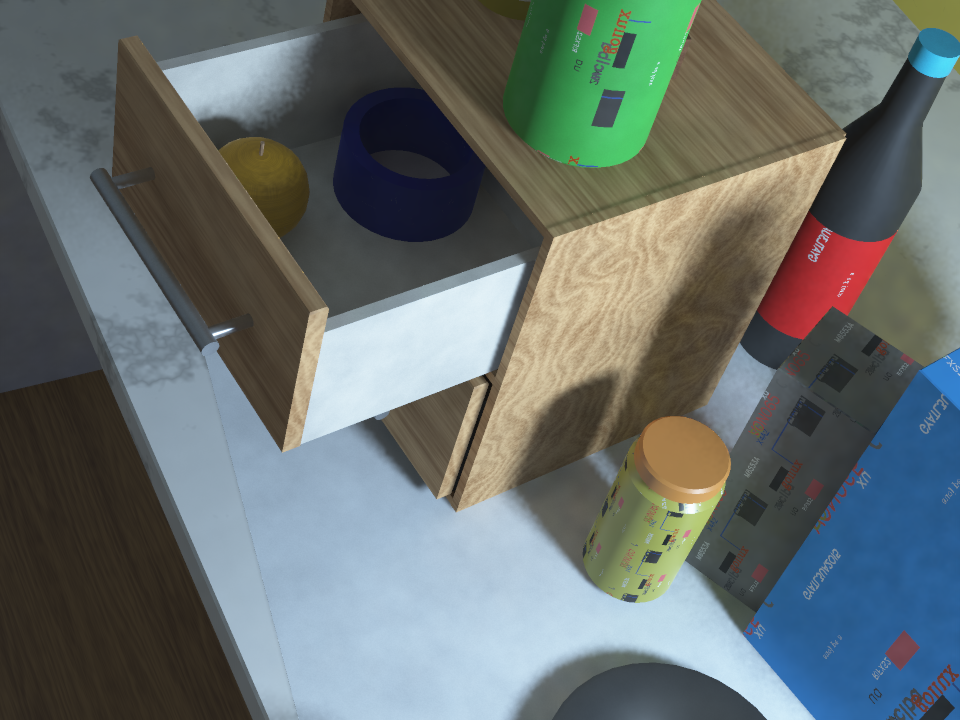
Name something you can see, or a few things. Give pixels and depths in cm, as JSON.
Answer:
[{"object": "box", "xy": [799, 453], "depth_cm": 98.3}]

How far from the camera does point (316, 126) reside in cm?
107.4

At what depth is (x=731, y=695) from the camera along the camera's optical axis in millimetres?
1028

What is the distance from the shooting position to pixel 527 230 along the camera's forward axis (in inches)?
41.88

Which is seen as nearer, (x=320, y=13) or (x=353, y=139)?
(x=353, y=139)

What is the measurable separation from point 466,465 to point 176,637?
0.806m

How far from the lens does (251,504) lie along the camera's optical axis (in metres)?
1.063

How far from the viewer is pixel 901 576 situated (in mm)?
932

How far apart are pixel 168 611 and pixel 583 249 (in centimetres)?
101.3

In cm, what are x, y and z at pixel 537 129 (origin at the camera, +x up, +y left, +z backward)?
(13.2, -3.3, -91.0)

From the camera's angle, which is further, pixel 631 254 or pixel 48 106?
pixel 48 106

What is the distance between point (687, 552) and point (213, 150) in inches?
15.94

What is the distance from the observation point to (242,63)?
98.7 cm

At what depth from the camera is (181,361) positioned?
1126mm

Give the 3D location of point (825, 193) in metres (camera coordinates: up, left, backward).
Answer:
(0.118, -0.244, -1.121)

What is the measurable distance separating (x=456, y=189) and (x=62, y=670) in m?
0.923

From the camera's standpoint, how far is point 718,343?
1129 mm

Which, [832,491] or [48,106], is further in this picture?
[48,106]
